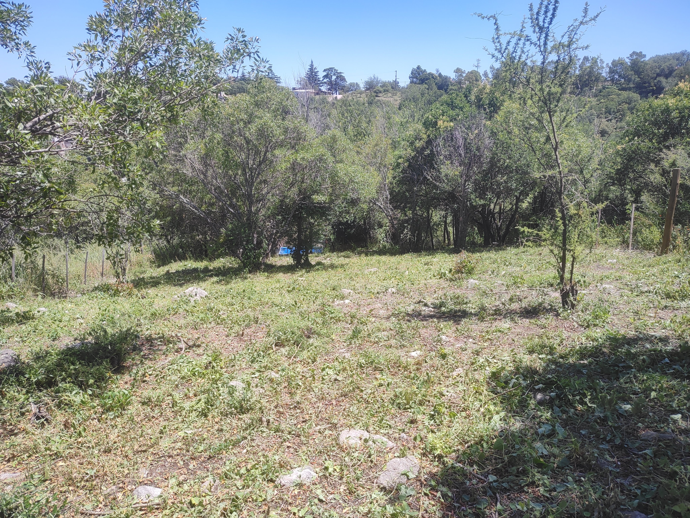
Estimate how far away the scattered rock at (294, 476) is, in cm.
263.0
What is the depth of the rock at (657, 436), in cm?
280.0
